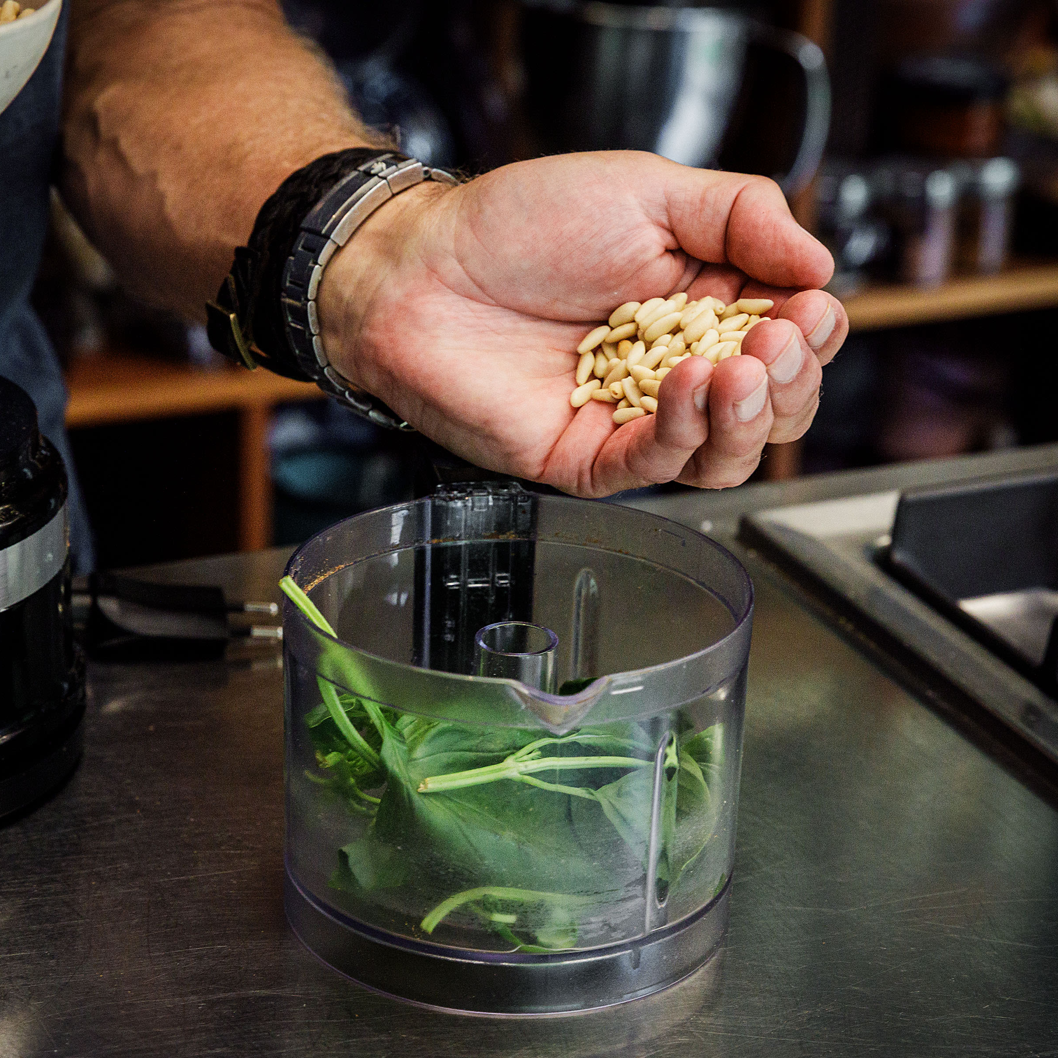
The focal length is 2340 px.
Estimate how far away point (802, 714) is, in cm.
74.1
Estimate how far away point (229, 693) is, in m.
0.746
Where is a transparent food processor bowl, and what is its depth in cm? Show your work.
Position in the image: (514, 749)
Endpoints: (501, 1012), (522, 491)
Apparent size = sqrt((522 - 501)**2 + (1012 - 491)**2) = 521 px
Real size ~ 13.5 cm
Distance from the camera = focal length * real size / apparent size = 2340 * 13.5 / 521 = 60.6 cm
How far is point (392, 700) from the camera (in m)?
0.589
